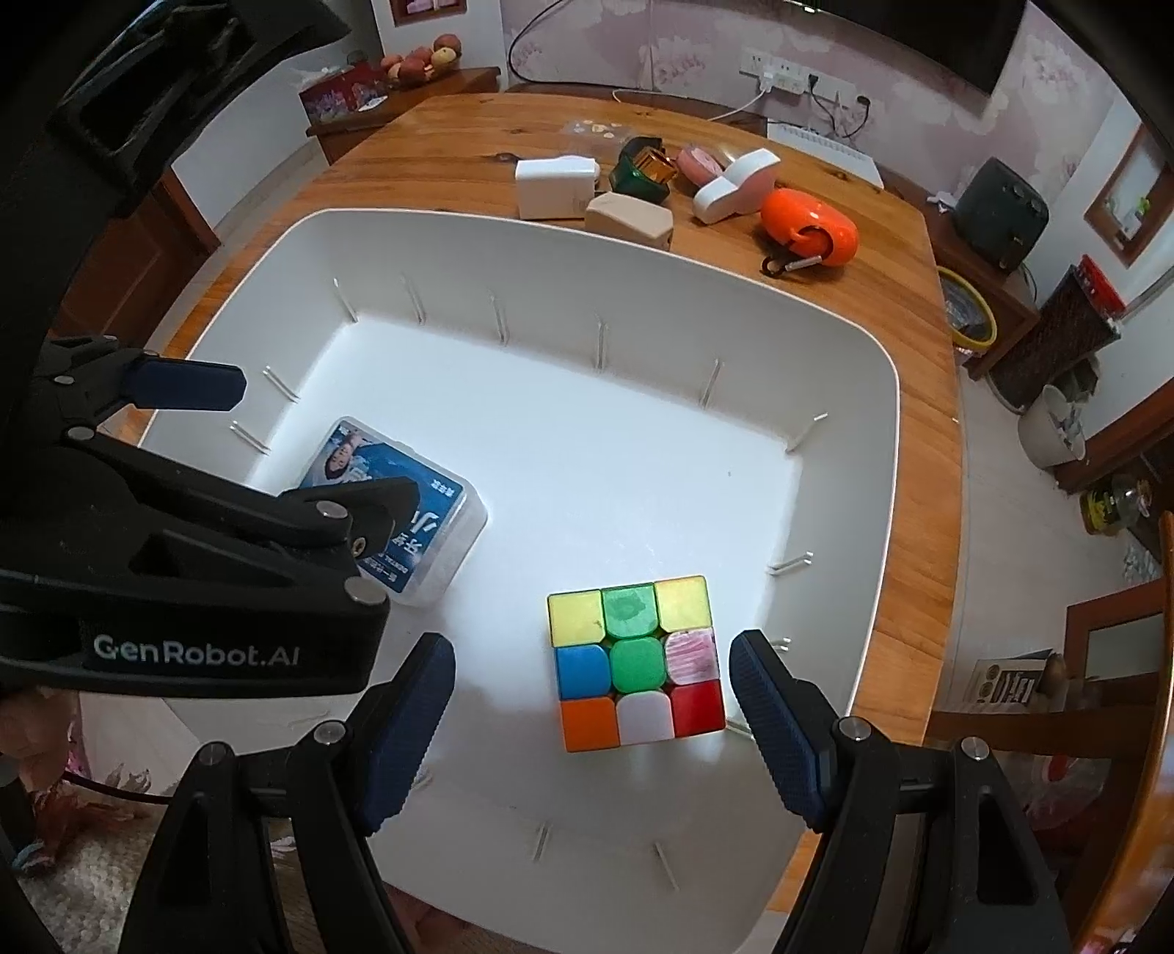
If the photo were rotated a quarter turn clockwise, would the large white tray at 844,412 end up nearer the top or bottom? Bottom
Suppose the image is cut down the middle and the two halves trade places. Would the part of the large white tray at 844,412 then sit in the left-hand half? Yes
